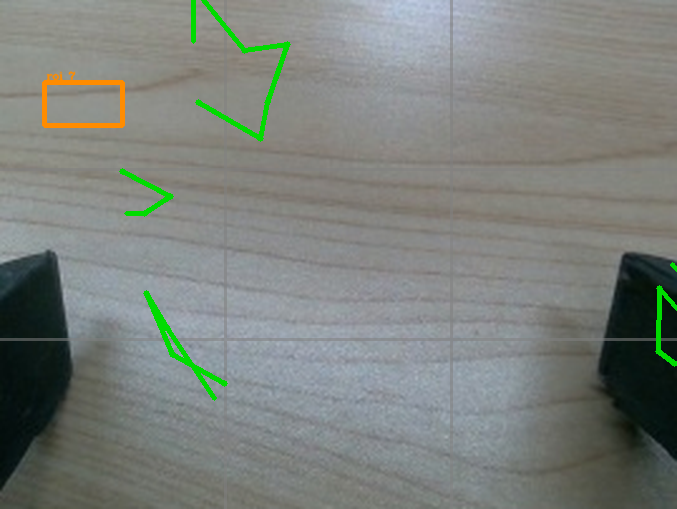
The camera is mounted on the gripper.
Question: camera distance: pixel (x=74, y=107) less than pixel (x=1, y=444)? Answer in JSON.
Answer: {"result": false}

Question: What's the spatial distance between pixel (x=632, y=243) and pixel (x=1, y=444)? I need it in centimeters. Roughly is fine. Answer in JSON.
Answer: {"result_cm": 11}

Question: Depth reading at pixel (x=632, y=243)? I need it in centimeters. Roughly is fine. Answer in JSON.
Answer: {"result_cm": 11}

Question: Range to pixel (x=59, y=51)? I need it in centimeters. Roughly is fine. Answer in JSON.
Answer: {"result_cm": 12}

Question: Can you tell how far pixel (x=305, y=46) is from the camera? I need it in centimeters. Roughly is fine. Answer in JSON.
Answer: {"result_cm": 13}

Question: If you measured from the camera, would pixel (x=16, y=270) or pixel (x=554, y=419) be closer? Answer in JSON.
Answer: {"result": "pixel (x=16, y=270)"}

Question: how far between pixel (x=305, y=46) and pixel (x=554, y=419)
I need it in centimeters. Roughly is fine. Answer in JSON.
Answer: {"result_cm": 10}

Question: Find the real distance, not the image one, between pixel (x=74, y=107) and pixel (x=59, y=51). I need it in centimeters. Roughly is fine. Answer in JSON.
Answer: {"result_cm": 2}

